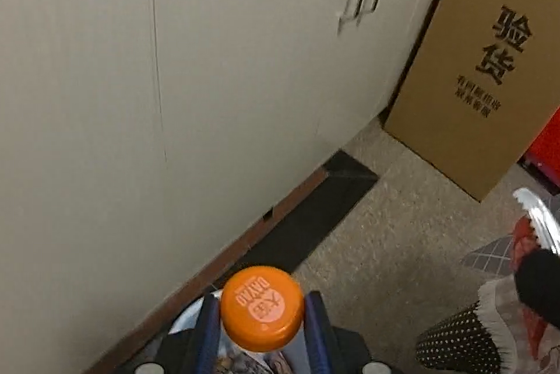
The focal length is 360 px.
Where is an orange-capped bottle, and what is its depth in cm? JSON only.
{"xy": [261, 315], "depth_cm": 11.1}
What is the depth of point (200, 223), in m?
0.600
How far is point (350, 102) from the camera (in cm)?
80.9
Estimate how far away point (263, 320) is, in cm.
11.1
